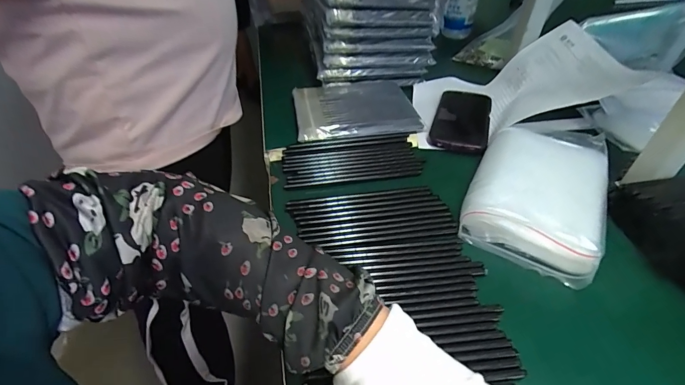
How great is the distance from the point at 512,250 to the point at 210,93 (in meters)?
0.48

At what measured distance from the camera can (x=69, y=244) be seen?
0.20 metres

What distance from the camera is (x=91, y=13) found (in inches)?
17.17

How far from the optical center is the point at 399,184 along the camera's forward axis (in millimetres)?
461

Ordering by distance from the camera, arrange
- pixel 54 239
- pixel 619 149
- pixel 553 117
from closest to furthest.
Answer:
pixel 54 239, pixel 619 149, pixel 553 117

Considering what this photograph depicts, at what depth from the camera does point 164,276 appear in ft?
0.79

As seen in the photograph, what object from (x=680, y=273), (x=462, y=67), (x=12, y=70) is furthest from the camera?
(x=462, y=67)

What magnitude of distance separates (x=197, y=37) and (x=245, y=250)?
40.5 cm

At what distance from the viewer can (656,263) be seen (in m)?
0.38

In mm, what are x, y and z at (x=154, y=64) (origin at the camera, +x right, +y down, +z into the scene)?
(-250, -170, 485)

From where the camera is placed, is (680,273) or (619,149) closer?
(680,273)

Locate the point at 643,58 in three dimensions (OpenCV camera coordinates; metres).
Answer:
(0.613, -0.272, 0.741)

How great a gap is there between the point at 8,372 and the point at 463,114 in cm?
100.6

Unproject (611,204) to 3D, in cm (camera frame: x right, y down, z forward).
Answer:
(30.2, 1.3, 40.9)

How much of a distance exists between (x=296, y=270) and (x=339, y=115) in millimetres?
349

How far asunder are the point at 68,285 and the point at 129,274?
33 mm

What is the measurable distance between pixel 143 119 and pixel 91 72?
80 millimetres

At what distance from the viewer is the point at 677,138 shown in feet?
1.28

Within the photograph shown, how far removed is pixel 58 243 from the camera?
0.20 m

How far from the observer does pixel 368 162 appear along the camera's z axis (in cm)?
49.2

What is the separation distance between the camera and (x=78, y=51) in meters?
0.44

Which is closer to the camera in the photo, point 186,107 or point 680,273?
point 680,273

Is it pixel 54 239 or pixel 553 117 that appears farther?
pixel 553 117
